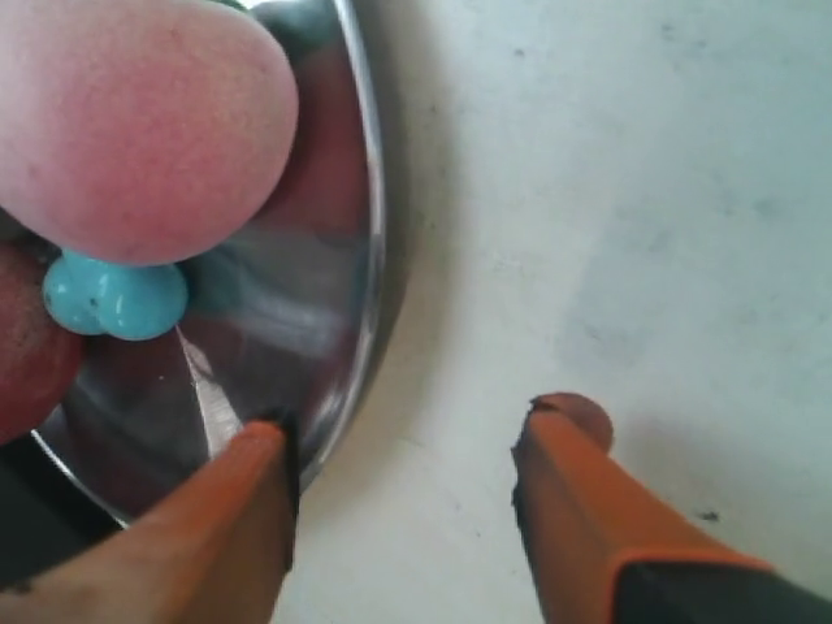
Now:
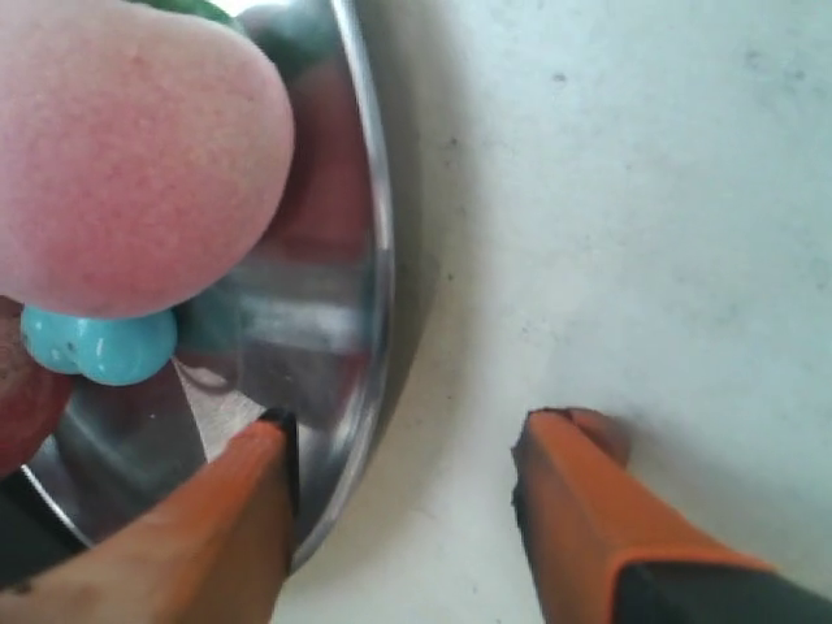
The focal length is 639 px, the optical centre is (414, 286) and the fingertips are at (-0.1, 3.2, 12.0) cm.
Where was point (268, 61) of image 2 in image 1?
[277, 43]
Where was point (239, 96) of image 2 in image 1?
[255, 67]
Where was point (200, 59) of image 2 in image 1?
[224, 34]
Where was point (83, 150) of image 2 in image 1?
[129, 103]
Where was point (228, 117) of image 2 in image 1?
[245, 84]
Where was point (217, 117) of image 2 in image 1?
[237, 83]
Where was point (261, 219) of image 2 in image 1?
[271, 176]
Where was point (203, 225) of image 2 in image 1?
[224, 174]
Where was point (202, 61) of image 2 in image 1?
[225, 36]
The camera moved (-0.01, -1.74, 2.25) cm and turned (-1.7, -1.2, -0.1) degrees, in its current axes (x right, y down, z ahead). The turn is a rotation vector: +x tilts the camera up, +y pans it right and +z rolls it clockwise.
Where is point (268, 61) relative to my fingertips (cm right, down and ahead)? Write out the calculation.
Match in image 1: (277, 43)
Lens distortion: small
Corrected for the turn = (277, 43) rotated by (1.7, 1.2, 0.1) degrees = (290, 22)
Disparity in y = 22 - 61 = -39 px
Pixels from centre = 22 - 286 = -264 px
Depth = (focal length · move down - pixels from centre · move ahead) / disparity = (639 · (-1.74) - (-264) · 2.25) / (-39) = (-1111.86 - (-594)) / (-39) = -517.86 / (-39) = 13.3 cm
Right of the camera = (x - centre x) · depth / focal length = (268 - 414) · 13.3 / 639 = -3.0 cm
Down from the camera = (y - centre y) · depth / focal length = (61 - 286) · 13.3 / 639 = -4.7 cm
From the fingertips = (right, down, depth) - fingertips = (-3.0, -4.7, 13.3) - (-0.1, 3.2, 12.0) = (-2.9, -7.9, 1.3) cm
Is that point where the fingertips would close? no
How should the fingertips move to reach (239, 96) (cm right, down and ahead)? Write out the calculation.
Match in image 1: (255, 67)
Lens distortion: small
Corrected for the turn = (255, 67) rotated by (1.7, 1.2, 0.1) degrees = (268, 46)
Disparity in y = 46 - 96 = -50 px
Pixels from centre = 46 - 286 = -240 px
Depth = (focal length · move down - pixels from centre · move ahead) / disparity = (639 · (-1.74) - (-240) · 2.25) / (-50) = (-1111.86 - (-540)) / (-50) = -571.86 / (-50) = 11.4 cm
Right of the camera = (x - centre x) · depth / focal length = (239 - 414) · 11.4 / 639 = -3.1 cm
Down from the camera = (y - centre y) · depth / focal length = (96 - 286) · 11.4 / 639 = -3.4 cm
From the fingertips = (right, down, depth) - fingertips = (-3.1, -3.4, 11.4) - (-0.1, 3.2, 12.0) = (-3.0, -6.6, -0.6) cm
Is that point where the fingertips would close? no
